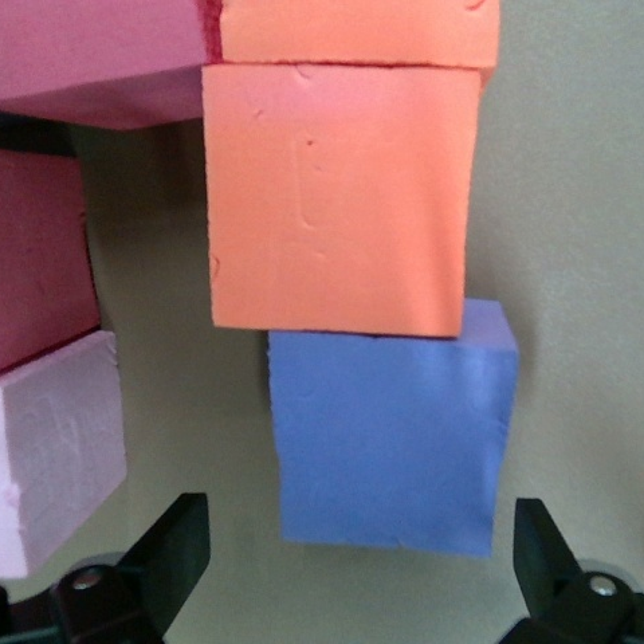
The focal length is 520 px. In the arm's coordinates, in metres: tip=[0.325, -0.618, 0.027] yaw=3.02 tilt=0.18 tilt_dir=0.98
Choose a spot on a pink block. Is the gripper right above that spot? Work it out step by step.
Pink block: at (44, 456)
Going straight down, the gripper lands at: (376, 468)
Offset right in the image ~ -0.097 m
Offset up in the image ~ 0.025 m
Image right, in the arm's axes = (cos(yaw), sin(yaw)) = (cos(3.02), sin(3.02)) = (-0.993, 0.121)
Image up, in the arm's axes = (-sin(yaw), cos(yaw)) = (-0.121, -0.993)
Move = offset right * image right + offset up * image up = -0.097 * (-0.993, 0.121) + 0.025 * (-0.121, -0.993) = (0.093, -0.037) m
New position = tip + move = (0.325, -0.618) + (0.093, -0.037) = (0.418, -0.655) m
Distance to move = sqrt(0.093**2 + (-0.037)**2) = 0.100 m
Lined up (within 0.02 m)? 0.100 >= 0.02, so no
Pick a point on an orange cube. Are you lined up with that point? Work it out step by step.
Orange cube: at (340, 164)
Going straight down, the gripper lands at: (376, 468)
Offset right in the image ~ 0.002 m
Offset up in the image ~ 0.108 m
Image right, in the arm's axes = (cos(yaw), sin(yaw)) = (cos(3.02), sin(3.02)) = (-0.993, 0.121)
Image up, in the arm's axes = (-sin(yaw), cos(yaw)) = (-0.121, -0.993)
Move = offset right * image right + offset up * image up = 0.002 * (-0.993, 0.121) + 0.108 * (-0.121, -0.993) = (-0.015, -0.107) m
New position = tip + move = (0.325, -0.618) + (-0.015, -0.107) = (0.310, -0.725) m
Distance to move = sqrt((-0.015)**2 + (-0.107)**2) = 0.108 m
Lined up (within 0.02 m)? 0.108 >= 0.02, so no
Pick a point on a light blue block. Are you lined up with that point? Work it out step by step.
Light blue block: at (393, 423)
Going straight down, the gripper lands at: (376, 468)
Offset right in the image ~ 0.012 m
Offset up in the image ~ 0.047 m
Image right, in the arm's axes = (cos(yaw), sin(yaw)) = (cos(3.02), sin(3.02)) = (-0.993, 0.121)
Image up, in the arm's axes = (-sin(yaw), cos(yaw)) = (-0.121, -0.993)
Move = offset right * image right + offset up * image up = 0.012 * (-0.993, 0.121) + 0.047 * (-0.121, -0.993) = (-0.018, -0.045) m
New position = tip + move = (0.325, -0.618) + (-0.018, -0.045) = (0.307, -0.663) m
Distance to move = sqrt((-0.018)**2 + (-0.045)**2) = 0.048 m
Lined up (within 0.02 m)? 0.048 >= 0.02, so no
